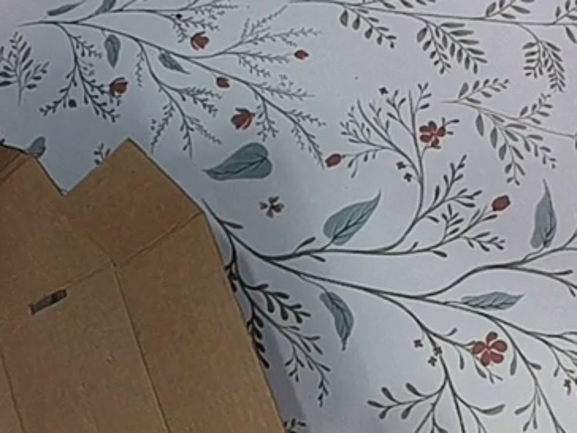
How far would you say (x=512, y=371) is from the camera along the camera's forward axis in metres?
0.232

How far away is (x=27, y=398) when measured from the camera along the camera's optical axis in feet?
0.815

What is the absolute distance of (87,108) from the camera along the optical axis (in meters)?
0.292

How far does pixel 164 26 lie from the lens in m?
0.296

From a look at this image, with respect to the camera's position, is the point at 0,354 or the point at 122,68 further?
the point at 122,68

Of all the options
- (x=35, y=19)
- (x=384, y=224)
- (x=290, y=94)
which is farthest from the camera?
(x=35, y=19)

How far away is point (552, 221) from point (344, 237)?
0.103 meters

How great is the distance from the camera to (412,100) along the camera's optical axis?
265 millimetres

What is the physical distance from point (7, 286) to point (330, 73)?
0.660 ft

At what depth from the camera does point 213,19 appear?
292 millimetres

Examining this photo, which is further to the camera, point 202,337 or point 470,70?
point 470,70

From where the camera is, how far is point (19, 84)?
0.304 metres

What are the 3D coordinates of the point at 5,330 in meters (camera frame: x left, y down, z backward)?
(0.151, 0.062, -0.258)

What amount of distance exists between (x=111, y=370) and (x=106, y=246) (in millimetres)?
58

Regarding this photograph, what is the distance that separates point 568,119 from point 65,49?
0.290 meters

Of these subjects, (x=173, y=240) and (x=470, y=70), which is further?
(x=470, y=70)

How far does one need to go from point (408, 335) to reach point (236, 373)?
87 mm

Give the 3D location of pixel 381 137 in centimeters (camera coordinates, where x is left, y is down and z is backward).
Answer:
(-4.6, -3.9, -26.4)

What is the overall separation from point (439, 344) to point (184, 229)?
0.127 m

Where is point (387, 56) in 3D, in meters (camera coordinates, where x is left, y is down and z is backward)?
(-0.053, -0.083, -0.272)

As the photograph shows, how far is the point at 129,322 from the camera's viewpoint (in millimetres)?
227

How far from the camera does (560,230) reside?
0.241 meters

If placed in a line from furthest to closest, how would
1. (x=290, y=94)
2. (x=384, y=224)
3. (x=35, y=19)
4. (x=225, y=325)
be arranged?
(x=35, y=19) > (x=290, y=94) > (x=384, y=224) > (x=225, y=325)
